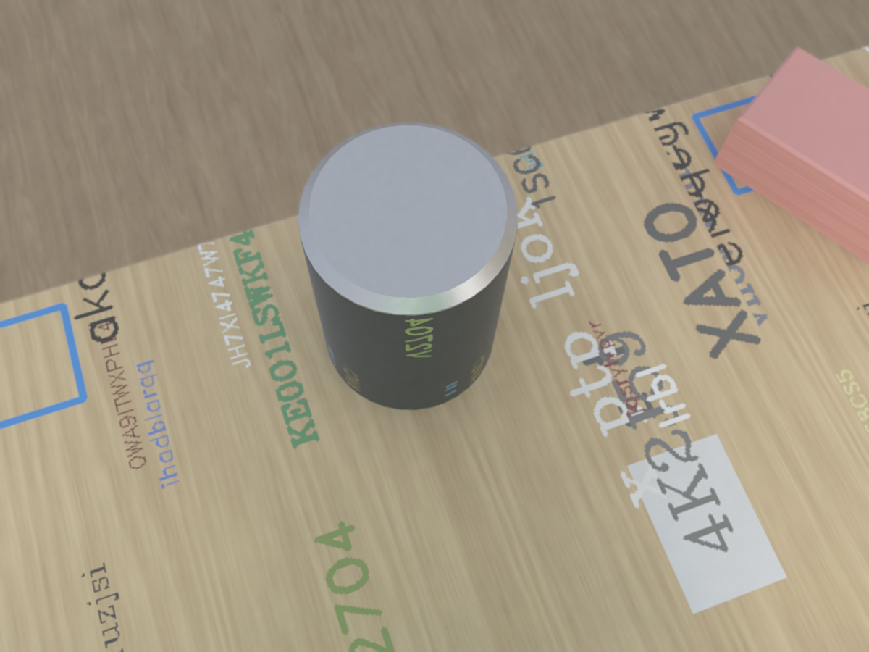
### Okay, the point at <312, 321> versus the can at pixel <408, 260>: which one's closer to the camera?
the can at pixel <408, 260>

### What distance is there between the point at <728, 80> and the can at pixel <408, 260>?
132.8 centimeters

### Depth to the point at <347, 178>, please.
30.9 centimeters

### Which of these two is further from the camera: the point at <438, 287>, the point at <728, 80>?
the point at <728, 80>

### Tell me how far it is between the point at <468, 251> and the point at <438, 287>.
1.6 centimeters

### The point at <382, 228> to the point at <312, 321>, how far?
11.6 centimeters

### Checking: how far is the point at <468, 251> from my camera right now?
29.9 centimeters

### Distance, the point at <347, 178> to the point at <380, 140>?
1.9 centimeters

